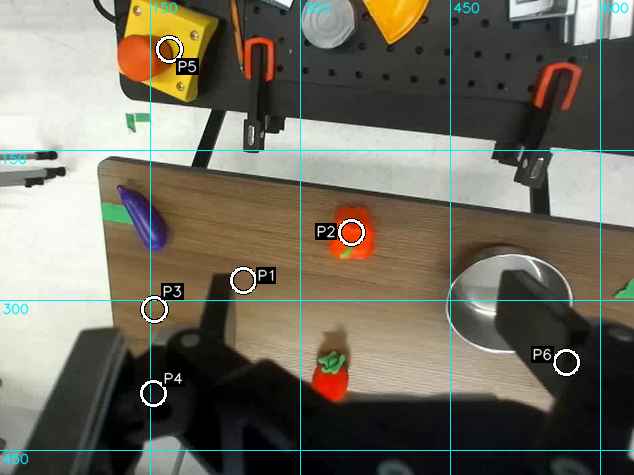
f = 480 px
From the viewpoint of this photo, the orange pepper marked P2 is 49 cm away.
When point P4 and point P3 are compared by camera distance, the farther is point P3.
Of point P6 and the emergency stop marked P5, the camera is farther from the emergency stop marked P5.
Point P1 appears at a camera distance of 61 cm.
